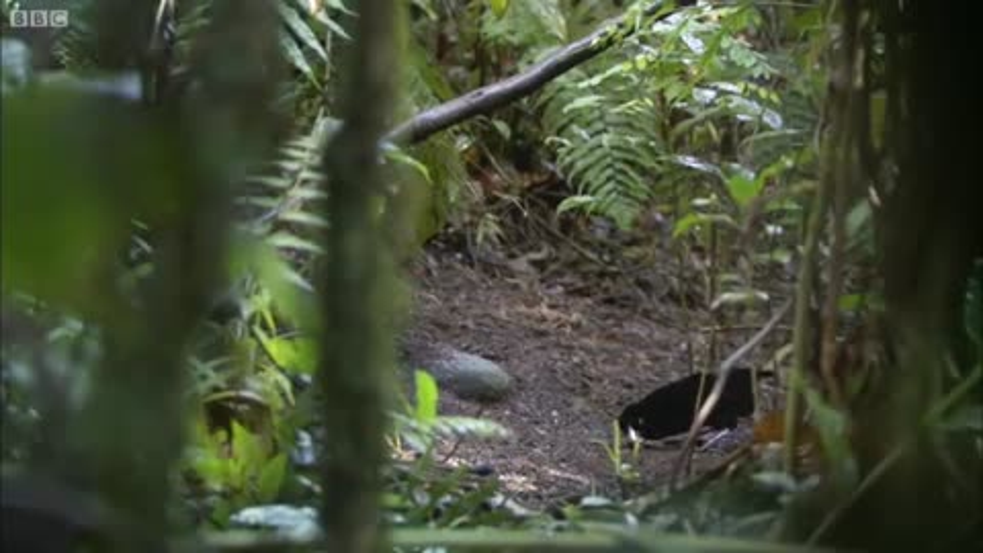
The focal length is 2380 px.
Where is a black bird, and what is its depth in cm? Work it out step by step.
Position in the image: (682, 406)
Edge pixels: (619, 422), (762, 373)
Span in pixels = √((762 - 619)² + (422 - 373)²) = 151 px
Real span ≈ 28.3 cm
Distance from the camera = focal length × real span / span in pixels = 2380 × 28.3 / 151 = 446.1 cm
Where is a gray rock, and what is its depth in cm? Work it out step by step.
Position in the image: (461, 371)
Edge pixels: (406, 351), (508, 390)
Span in pixels = √((508 - 406)² + (390 - 351)²) = 109 px
Real span ≈ 21.8 cm
Distance from the camera = focal length × real span / span in pixels = 2380 × 21.8 / 109 = 476.0 cm
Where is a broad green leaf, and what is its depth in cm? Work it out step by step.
Position in the image: (293, 353)
Edge pixels: (261, 338), (316, 363)
Span in pixels = √((316 - 261)² + (363 - 338)²) = 60 px
Real span ≈ 7.6 cm
Distance from the camera = focal length × real span / span in pixels = 2380 × 7.6 / 60 = 301.5 cm
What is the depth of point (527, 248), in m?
5.739
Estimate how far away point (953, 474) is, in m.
2.852
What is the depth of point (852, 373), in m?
2.926
